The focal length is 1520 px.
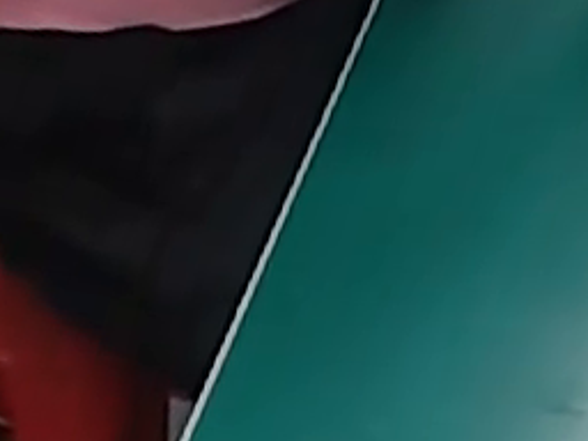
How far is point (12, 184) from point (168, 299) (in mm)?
116

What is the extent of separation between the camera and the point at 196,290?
697mm

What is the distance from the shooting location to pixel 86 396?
0.841m

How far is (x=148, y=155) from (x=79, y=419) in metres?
0.208

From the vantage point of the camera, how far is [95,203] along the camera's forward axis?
0.732 meters

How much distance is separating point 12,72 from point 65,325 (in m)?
0.146

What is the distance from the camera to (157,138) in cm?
71.0

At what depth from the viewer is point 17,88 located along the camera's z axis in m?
0.755

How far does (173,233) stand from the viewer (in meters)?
0.693

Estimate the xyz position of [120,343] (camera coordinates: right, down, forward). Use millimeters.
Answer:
(-91, 64, 790)

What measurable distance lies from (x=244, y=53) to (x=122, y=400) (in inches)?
7.98

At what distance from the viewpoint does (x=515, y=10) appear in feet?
2.095

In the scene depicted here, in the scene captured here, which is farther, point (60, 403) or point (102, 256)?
point (60, 403)

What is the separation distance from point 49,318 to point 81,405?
0.054 metres

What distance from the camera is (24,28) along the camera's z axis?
773 mm

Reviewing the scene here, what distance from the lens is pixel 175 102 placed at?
72.1 centimetres

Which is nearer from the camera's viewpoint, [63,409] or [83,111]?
[83,111]

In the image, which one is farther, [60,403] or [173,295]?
[60,403]

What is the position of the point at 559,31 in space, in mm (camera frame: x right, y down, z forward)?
(110, -79, 641)

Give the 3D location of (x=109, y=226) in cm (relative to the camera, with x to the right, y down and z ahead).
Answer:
(-8.9, 0.3, 72.7)

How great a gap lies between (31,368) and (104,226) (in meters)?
0.174
